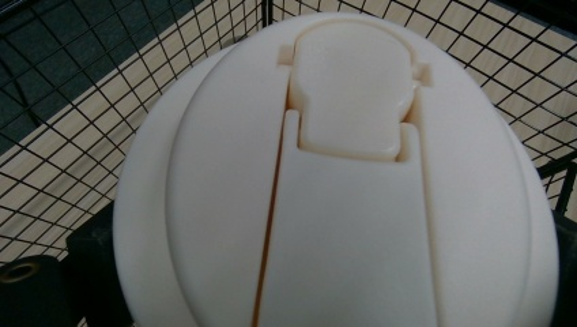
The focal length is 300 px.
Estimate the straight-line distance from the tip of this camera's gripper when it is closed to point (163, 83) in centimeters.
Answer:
23.3

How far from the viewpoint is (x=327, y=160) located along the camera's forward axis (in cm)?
6.2

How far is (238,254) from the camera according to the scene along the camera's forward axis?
0.06 meters

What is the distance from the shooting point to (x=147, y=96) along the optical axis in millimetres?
278

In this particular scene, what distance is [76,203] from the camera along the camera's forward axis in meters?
0.23

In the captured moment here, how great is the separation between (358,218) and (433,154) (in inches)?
0.93

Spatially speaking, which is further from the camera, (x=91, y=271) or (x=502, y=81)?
(x=502, y=81)

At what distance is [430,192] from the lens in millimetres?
60

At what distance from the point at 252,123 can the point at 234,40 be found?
28.0 centimetres

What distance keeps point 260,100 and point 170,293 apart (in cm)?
4.6

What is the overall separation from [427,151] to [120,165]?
254 mm

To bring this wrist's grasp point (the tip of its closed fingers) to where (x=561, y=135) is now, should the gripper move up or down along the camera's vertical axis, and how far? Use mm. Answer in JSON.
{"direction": "up", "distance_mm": 35}

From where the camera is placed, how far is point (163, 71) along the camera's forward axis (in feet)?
0.96

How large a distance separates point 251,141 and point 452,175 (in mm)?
44

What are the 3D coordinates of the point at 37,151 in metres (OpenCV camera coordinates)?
(-0.213, -0.010, 0.249)

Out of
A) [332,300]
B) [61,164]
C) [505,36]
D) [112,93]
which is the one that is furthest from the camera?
[505,36]

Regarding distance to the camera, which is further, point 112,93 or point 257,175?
point 112,93

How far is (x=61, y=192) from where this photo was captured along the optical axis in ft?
0.77

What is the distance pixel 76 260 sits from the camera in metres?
0.07

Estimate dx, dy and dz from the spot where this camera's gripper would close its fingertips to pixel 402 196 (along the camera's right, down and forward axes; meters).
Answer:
(0.013, -0.001, -0.055)

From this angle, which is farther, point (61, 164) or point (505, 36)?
point (505, 36)

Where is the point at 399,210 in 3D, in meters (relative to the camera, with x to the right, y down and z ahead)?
(0.022, 0.009, 0.058)

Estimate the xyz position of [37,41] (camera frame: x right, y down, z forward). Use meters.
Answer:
(-0.963, -0.468, 1.124)

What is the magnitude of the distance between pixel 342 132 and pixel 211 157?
2.9 cm

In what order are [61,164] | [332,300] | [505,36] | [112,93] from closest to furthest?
[332,300] → [61,164] → [112,93] → [505,36]

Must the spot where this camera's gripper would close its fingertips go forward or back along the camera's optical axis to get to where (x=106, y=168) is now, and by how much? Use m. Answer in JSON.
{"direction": "forward", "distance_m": 0.132}

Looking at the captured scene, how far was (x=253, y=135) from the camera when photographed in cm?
6.6
